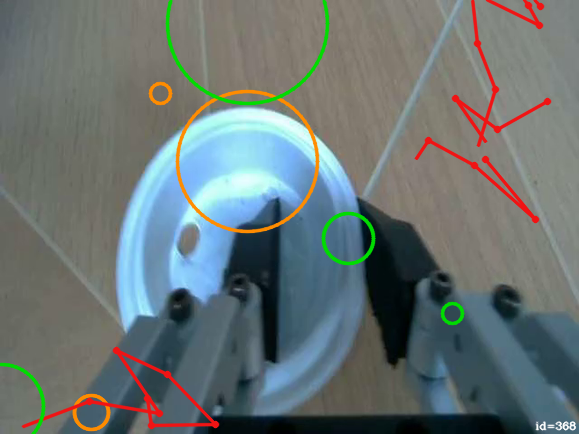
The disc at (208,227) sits 13.6 centimetres from the camera.
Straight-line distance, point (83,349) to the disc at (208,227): 6.6 centimetres.
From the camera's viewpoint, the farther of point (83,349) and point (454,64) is point (454,64).
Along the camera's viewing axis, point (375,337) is 12.9 centimetres out.
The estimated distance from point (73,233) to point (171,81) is 7.6 centimetres.
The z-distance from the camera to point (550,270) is 12.8 centimetres.
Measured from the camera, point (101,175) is 14.8 centimetres away.
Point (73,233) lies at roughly 14.1 centimetres from the camera.
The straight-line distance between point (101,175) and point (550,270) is 21.5 centimetres.
